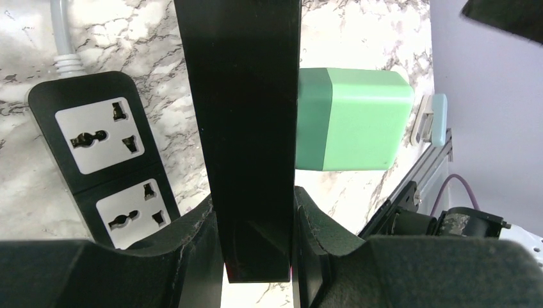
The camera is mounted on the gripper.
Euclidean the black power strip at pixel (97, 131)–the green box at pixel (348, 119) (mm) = 129
